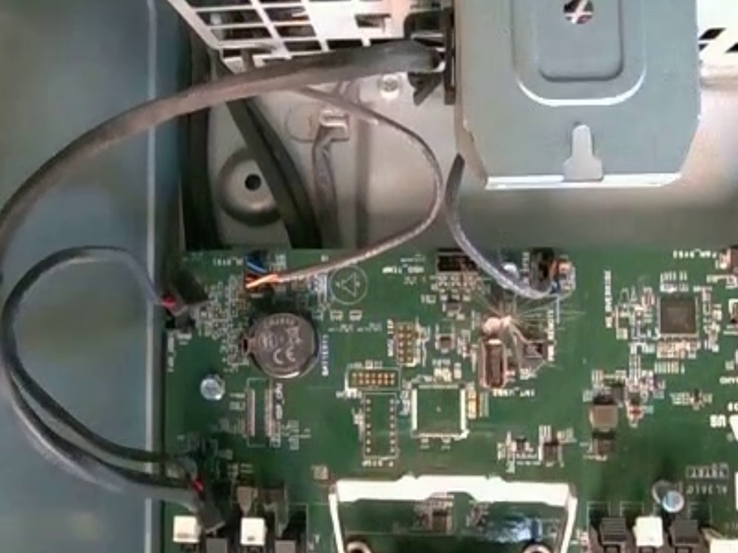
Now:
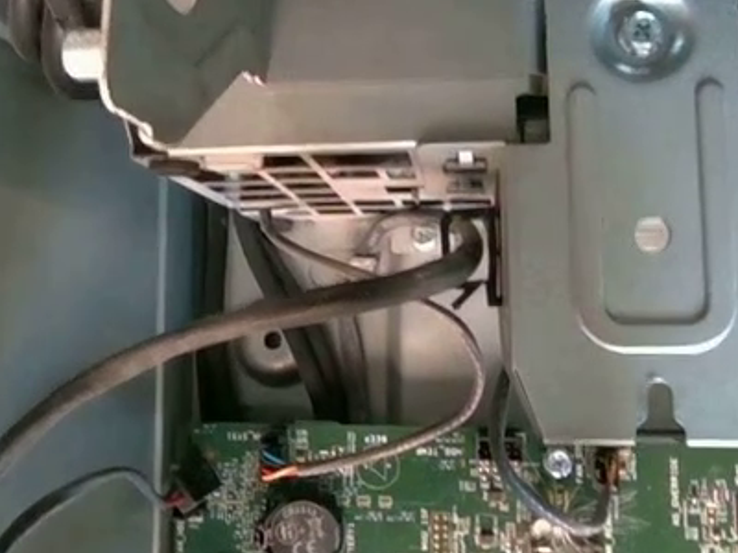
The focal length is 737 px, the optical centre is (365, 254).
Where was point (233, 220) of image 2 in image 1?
[216, 72]
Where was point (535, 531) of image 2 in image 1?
[487, 328]
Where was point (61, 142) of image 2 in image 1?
out of view
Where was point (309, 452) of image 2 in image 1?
[286, 273]
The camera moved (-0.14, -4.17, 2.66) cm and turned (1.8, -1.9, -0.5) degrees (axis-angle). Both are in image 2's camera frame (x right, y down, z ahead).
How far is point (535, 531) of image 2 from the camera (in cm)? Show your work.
Same point in image 1: (487, 328)
Lens distortion: small
With the camera's turn undone = (487, 328) rotated by (-1.8, 1.9, 0.5) degrees = (512, 353)
Shift in y = 353 - 531 = -178 px
Pixels from centre = 353 - 254 = 99 px
Depth = (focal length × move down - pixels from centre × move ahead) / shift = (737 × (-4.17) - 99 × 2.66) / (-178) = (-3073.29 - 263.34) / (-178) = -3336.63 / (-178) = 18.7 cm
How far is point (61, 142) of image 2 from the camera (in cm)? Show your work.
Same point in image 1: out of view, so can't triangulate
Depth by eye ≈ 16.3 cm
